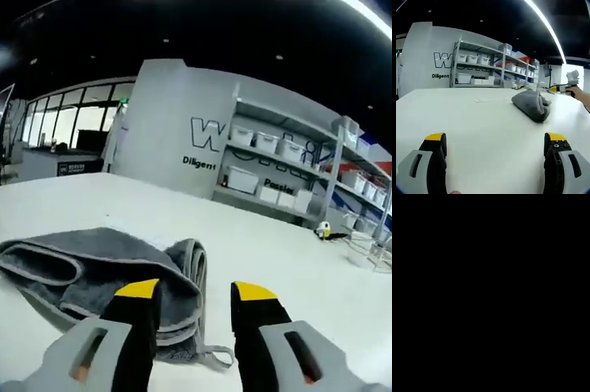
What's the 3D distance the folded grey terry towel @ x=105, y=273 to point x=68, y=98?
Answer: It comes to 5.42 m.
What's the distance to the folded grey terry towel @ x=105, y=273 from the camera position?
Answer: 0.16 m from the camera.
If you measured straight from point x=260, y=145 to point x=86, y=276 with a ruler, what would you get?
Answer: Approximately 2.17 m.
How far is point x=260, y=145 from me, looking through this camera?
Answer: 1.98 m.
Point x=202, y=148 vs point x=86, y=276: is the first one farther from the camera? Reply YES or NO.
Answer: YES.
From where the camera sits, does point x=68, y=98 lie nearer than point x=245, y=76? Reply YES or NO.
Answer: NO.
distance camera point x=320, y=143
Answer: Approximately 2.22 m.
